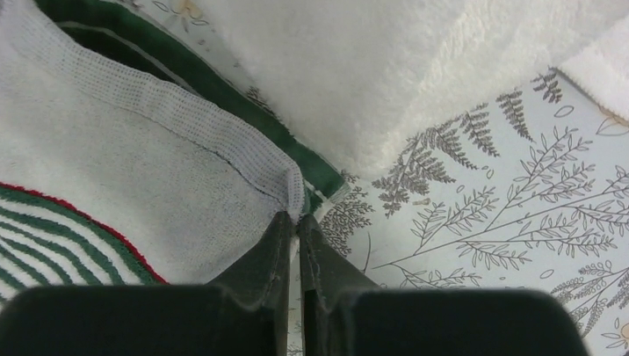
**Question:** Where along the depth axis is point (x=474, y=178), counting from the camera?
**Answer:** 20.5 cm

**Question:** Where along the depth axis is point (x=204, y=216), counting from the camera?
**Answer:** 18.1 cm

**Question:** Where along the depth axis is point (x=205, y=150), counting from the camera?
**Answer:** 17.2 cm

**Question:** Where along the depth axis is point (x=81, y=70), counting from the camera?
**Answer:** 16.7 cm

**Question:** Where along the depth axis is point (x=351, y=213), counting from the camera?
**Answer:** 21.1 cm

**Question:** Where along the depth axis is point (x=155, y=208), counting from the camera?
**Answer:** 18.8 cm

